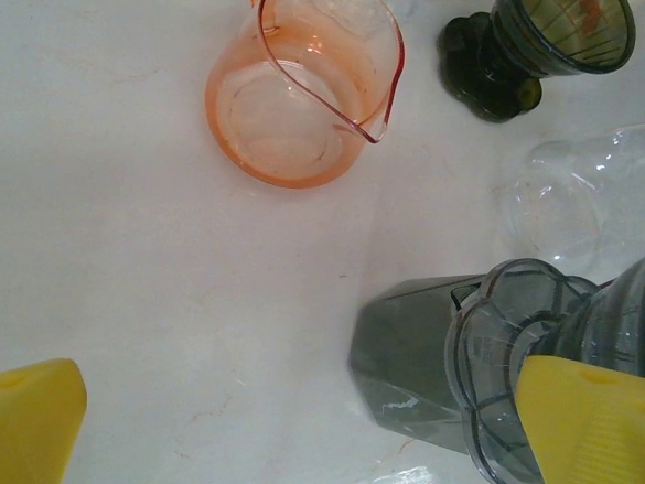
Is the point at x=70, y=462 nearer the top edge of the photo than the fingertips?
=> no
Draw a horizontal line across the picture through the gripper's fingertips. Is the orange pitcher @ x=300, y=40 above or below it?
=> above
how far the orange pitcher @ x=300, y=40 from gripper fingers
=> 24.8 centimeters
